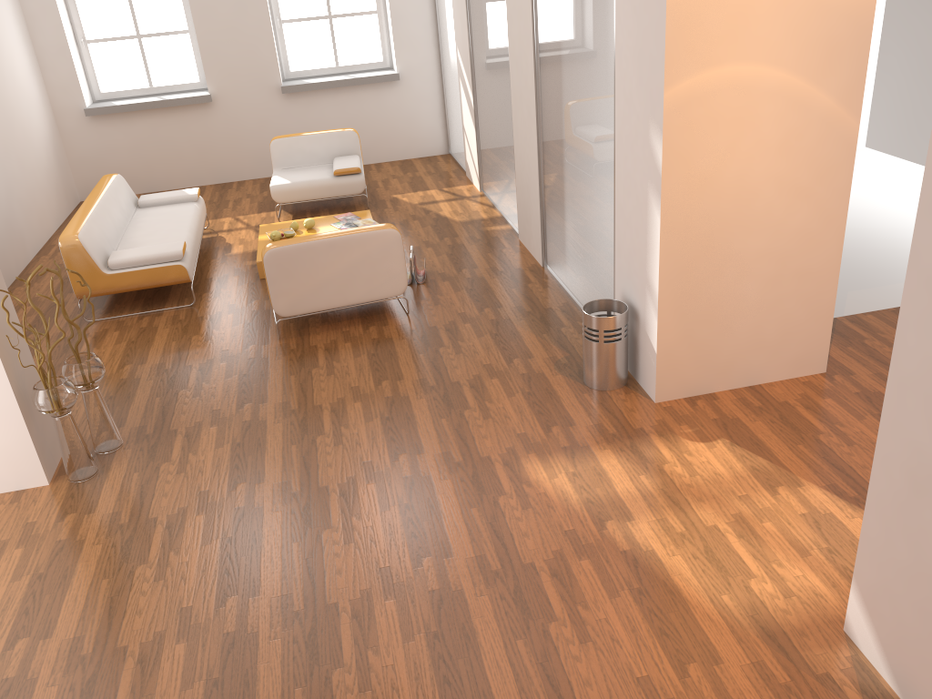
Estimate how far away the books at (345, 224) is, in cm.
710.9
